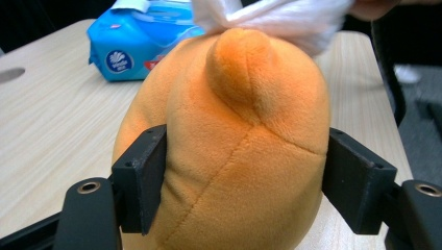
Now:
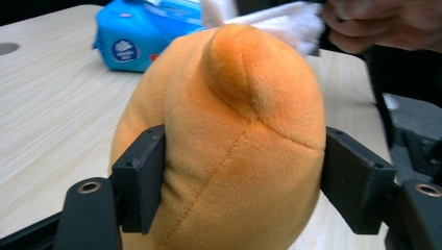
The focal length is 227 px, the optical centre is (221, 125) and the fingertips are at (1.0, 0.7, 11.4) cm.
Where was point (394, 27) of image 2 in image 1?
out of view
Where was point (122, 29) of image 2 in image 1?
[113, 41]
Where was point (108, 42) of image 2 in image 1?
[103, 55]
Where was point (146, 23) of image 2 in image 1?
[136, 31]
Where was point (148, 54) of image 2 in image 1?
[142, 62]
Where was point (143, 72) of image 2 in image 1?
[142, 78]
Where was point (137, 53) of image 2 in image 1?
[131, 62]
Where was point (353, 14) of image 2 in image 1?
out of view
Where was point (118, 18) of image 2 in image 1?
[108, 30]
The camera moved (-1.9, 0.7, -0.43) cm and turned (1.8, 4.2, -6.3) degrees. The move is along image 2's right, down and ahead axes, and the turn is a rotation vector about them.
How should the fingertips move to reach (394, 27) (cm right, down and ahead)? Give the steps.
Same point in image 1: out of view, so can't triangulate
Depth ≈ 17.7 cm
Right of the camera ≈ 13.7 cm
Down from the camera ≈ -7.7 cm
Offset = (right, down, depth) - fingertips = (13.7, -7.7, 17.7) - (1.0, 0.7, 11.4) = (12.7, -8.4, 6.3) cm
Would closing now pinch that exact spot? no
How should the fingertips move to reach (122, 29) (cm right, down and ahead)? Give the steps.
Same point in image 1: (113, 41)
Lens distortion: small
Corrected for the turn = (113, 41) rotated by (-1.8, -4.2, 6.3) degrees = (103, 34)
Shift in x = 103 - 122 = -19 px
Pixels from centre = 103 - 221 = -118 px
Depth = (focal length × move right - pixels from centre × move ahead) / shift = (227 × (-1.9) - (-118) × (-0.43)) / (-19) = (-431.3 - 50.74) / (-19) = -482.04 / (-19) = 25.4 cm
Right of the camera = (x - centre x) × depth / focal length = (122 - 221) × 25.4 / 227 = -11.1 cm
Down from the camera = (y - centre y) × depth / focal length = (29 - 125) × 25.4 / 227 = -10.7 cm
Offset = (right, down, depth) - fingertips = (-11.1, -10.7, 25.4) - (1.0, 0.7, 11.4) = (-12.1, -11.4, 14.0) cm
Would closing now pinch that exact spot? no
